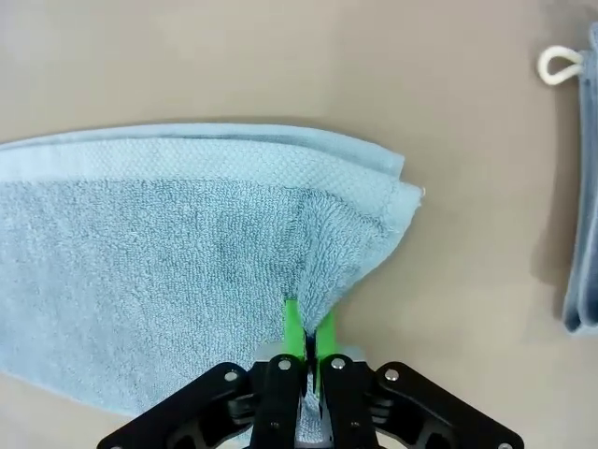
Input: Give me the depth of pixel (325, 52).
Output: approx. 131 mm
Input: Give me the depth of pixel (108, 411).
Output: approx. 179 mm
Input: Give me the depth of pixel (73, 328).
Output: approx. 163 mm
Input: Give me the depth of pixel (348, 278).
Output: approx. 132 mm
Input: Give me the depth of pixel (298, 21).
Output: approx. 128 mm
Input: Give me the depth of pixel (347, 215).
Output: approx. 127 mm
